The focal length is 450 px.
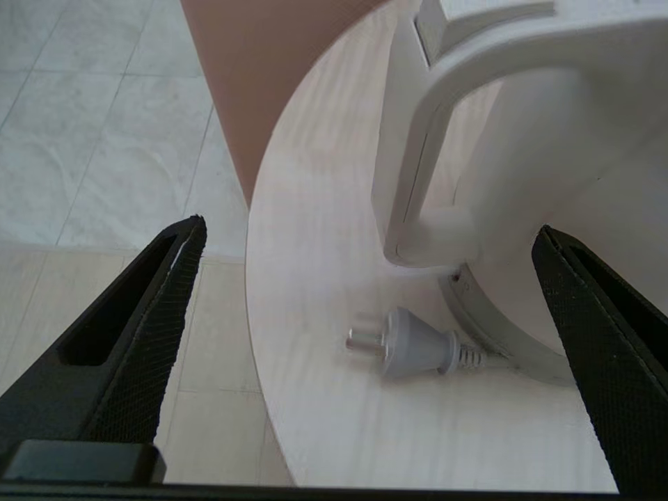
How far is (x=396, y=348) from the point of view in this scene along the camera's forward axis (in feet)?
0.768

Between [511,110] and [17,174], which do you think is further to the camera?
[17,174]

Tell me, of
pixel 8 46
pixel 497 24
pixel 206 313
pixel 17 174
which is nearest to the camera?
pixel 497 24

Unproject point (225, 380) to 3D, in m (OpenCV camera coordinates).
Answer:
(-0.237, 0.287, 0.998)

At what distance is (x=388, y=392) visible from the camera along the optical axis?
24.9 cm

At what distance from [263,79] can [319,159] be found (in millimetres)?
359

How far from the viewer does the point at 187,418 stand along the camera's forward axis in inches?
37.87

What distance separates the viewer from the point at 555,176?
158mm

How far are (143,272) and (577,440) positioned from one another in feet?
0.790

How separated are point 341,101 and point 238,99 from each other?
1.202 feet

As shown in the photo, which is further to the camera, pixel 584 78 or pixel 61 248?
pixel 61 248

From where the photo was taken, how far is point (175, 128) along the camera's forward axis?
133.6cm

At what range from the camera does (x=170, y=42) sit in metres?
1.513

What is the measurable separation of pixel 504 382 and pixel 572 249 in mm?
158

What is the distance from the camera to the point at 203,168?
126.7cm

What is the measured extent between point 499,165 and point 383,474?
0.162 m

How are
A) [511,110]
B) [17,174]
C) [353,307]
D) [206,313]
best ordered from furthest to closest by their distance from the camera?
[17,174] > [206,313] > [353,307] > [511,110]

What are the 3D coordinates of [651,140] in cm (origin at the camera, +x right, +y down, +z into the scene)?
(9.2, -3.2, 13.0)

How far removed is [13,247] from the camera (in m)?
1.151

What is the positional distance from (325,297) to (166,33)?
1579mm

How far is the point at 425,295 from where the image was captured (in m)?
0.271

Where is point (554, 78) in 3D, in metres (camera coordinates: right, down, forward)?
(0.069, -0.053, 0.141)

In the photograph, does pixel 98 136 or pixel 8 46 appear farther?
pixel 8 46
